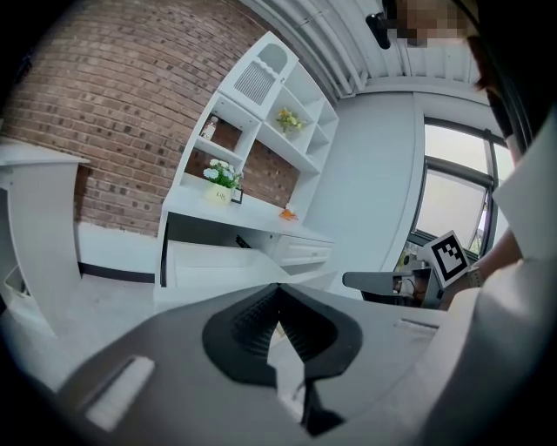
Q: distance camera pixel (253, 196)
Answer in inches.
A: 44.9
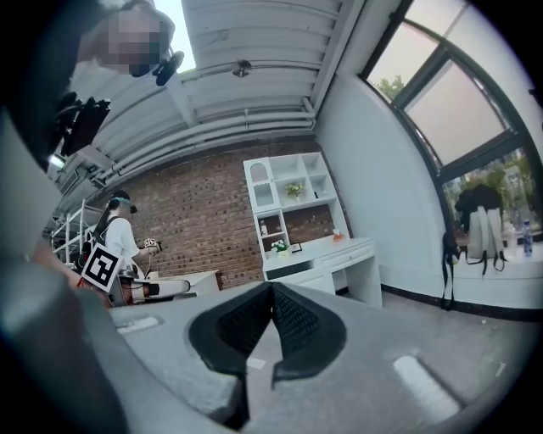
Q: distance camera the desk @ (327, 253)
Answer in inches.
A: 36.8
